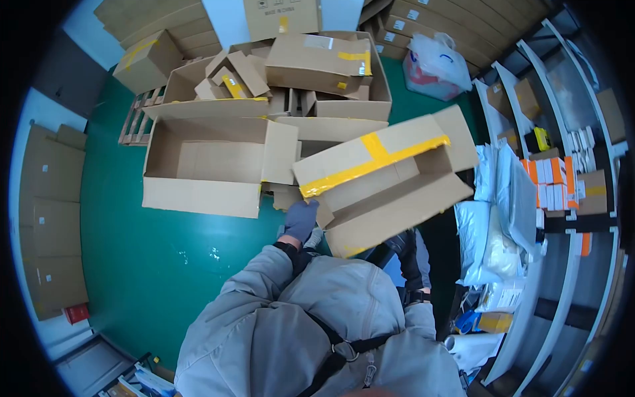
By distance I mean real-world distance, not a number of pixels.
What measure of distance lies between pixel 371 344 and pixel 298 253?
13.13 inches

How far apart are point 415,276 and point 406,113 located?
169.0 cm

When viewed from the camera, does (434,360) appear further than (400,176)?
No

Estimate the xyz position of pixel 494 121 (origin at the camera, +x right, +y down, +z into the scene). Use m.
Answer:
(1.649, -0.733, 1.275)

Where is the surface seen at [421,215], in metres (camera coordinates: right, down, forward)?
(0.313, 0.050, 0.558)

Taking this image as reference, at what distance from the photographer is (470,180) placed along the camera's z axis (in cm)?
79.3

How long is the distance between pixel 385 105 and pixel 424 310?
0.936 m

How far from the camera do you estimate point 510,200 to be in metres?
0.582

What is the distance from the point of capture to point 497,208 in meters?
0.687

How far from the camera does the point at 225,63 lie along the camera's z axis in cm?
77.0

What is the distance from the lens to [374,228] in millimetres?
588

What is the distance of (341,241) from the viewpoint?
23.72 inches

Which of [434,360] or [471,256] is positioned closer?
[434,360]

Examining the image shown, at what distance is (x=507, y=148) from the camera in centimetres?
68.1

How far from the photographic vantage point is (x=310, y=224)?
588mm

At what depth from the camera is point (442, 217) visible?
91.4cm

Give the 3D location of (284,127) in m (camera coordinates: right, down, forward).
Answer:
(-0.121, -0.258, 0.711)

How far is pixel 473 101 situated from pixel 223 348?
8.131ft

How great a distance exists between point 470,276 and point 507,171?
0.524m

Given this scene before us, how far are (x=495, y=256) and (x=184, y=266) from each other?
209.9 cm
